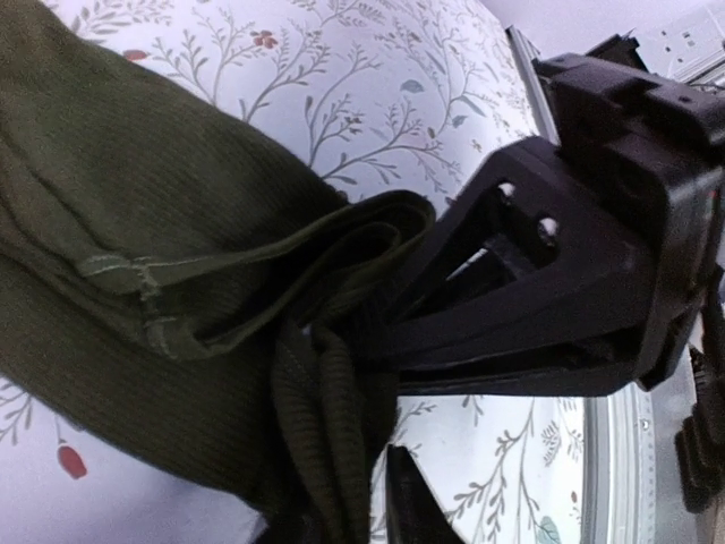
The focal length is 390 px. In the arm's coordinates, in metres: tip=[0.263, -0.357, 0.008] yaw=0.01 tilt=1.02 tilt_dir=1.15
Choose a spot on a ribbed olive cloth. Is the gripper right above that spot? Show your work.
Ribbed olive cloth: pixel (175, 249)
Spot straight below the gripper: (339, 459)
Gap right in the image ≈ -0.055 m
Gap up in the image ≈ 0.047 m
Image right, in the arm's axes = (cos(yaw), sin(yaw)) = (cos(0.01), sin(0.01)) = (1.000, 0.010)
Image up, in the arm's axes = (-sin(yaw), cos(yaw)) = (-0.010, 1.000)
Move = gap right × image right + gap up × image up = -0.055 × (1.000, 0.010) + 0.047 × (-0.010, 1.000) = (-0.055, 0.046) m
Target = tip + move = (0.263, -0.357) + (-0.055, 0.046) = (0.208, -0.311) m
Distance to move = √((-0.055)² + 0.046²) = 0.072 m
Lined up (within 0.02 m)? 0.072 ≥ 0.02, so no
